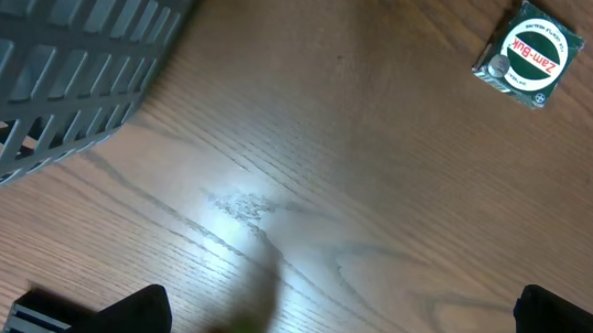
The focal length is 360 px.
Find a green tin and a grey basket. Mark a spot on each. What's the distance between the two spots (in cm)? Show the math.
Green tin: pixel (531, 49), depth ≈ 28.6 cm
Grey basket: pixel (81, 34), depth ≈ 15.9 cm
Difference in the image plane ≈ 27.4 cm
Depth difference = 28.6 - 15.9 = 12.7 cm
Distance = √(difference in the image plane² + depth difference²) = √(27.4² + 12.7²) = 30.2 cm
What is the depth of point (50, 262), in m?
0.340
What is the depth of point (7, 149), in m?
0.156
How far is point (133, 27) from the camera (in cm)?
19.9
